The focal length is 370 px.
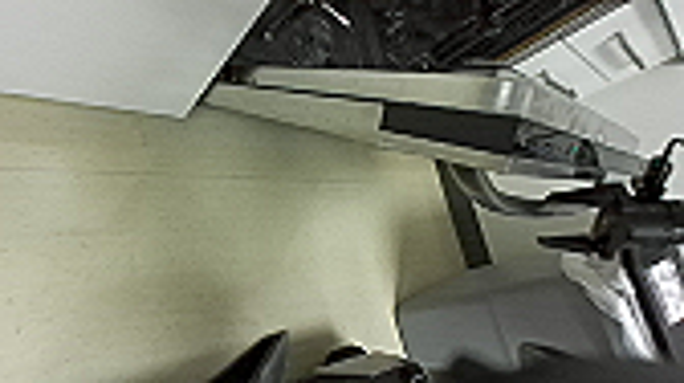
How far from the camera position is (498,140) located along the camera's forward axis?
37.7cm

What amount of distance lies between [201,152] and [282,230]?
276 millimetres

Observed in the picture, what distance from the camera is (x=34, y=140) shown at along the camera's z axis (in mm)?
755

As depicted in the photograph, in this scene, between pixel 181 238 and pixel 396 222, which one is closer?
pixel 181 238

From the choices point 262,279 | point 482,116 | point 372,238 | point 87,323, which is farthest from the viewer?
point 372,238

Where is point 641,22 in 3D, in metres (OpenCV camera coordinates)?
(0.695, -0.392, 0.858)

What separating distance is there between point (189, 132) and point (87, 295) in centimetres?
39.1

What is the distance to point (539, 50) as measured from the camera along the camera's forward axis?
90.7 cm

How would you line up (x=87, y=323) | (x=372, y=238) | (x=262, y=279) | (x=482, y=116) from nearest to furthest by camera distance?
(x=482, y=116) → (x=87, y=323) → (x=262, y=279) → (x=372, y=238)

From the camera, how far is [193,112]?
88.3 cm

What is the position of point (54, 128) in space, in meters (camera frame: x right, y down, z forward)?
(-0.592, -0.130, 0.764)

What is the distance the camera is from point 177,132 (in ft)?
2.77

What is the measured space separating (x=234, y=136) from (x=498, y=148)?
0.72 meters

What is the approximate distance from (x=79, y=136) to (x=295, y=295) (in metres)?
0.59

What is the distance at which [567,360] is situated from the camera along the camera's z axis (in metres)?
0.19

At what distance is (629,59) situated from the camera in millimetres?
1057

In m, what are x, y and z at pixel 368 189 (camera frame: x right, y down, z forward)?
(0.091, -0.006, 1.267)

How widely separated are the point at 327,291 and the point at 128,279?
473 mm

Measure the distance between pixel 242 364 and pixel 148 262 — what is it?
74.7 centimetres

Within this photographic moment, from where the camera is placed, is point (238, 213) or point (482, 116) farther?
point (238, 213)

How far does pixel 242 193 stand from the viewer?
91.5 centimetres

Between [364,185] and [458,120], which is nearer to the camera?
[458,120]

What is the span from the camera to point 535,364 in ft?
0.64
